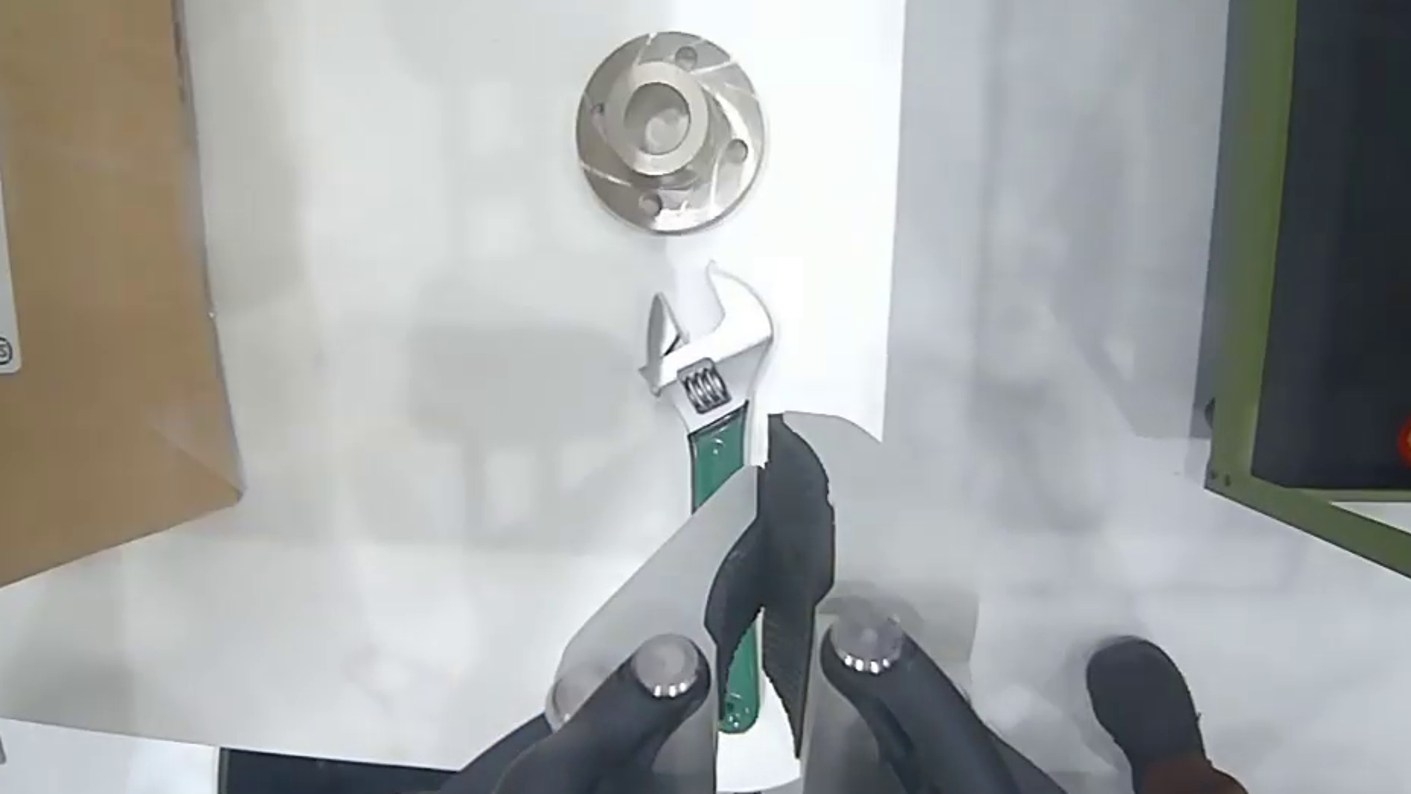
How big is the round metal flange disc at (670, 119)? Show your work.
Actual size ≈ 5.8 cm
Opposite edges: (670, 32), (670, 233)
Size in pixels = 233 − 32 = 201 px
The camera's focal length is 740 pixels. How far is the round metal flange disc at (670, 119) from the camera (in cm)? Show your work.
Distance from the camera = focal length × actual size / size in pixels = 740 × 5.8 / 201 = 21.4 cm
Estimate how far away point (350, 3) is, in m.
0.220
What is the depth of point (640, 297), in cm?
23.2
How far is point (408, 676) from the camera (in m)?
0.271
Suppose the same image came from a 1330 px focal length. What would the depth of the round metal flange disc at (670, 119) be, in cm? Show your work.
Distance from the camera = focal length × actual size / size in pixels = 1330 × 5.8 / 201 = 38.4 cm
